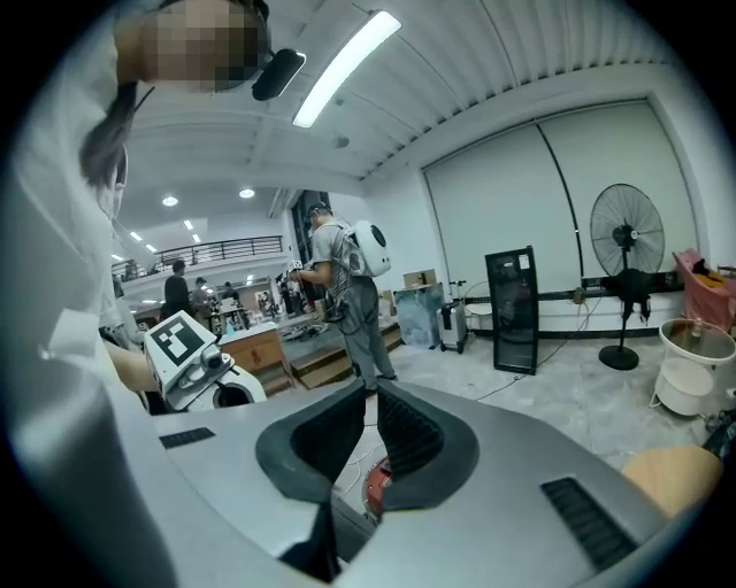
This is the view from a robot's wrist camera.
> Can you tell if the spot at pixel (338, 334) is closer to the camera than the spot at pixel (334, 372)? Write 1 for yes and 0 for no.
0
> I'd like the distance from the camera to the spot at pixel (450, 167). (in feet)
Approx. 6.8 feet
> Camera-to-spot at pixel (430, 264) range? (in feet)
Approx. 8.2 feet
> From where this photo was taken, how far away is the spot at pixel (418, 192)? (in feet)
Approx. 7.7 feet
